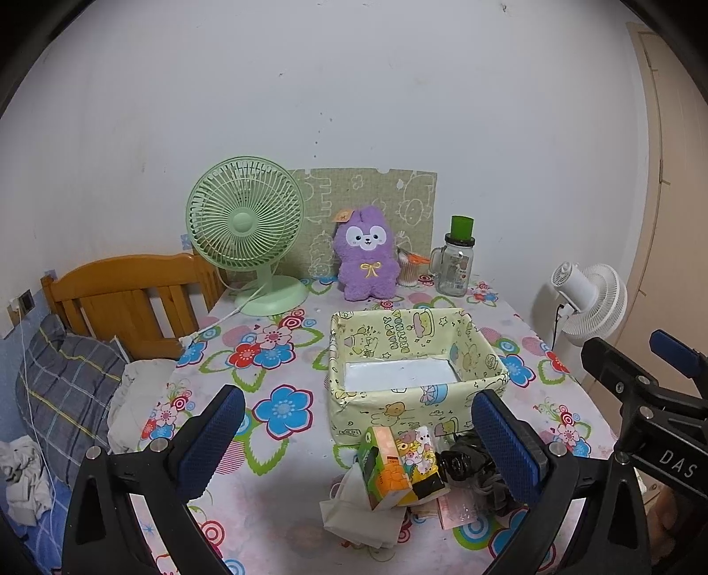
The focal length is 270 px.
Question: Relative to the camera, what is the 3D location of the green desk fan? Give three values in meters along the axes x right, y down, z forward.
Answer: (-0.183, -0.125, 0.422)

Question: Taking the camera as the origin, where is the purple plush? Express it as x, y, z in meters along x right, y down, z forward.
Answer: (0.021, -0.102, 0.578)

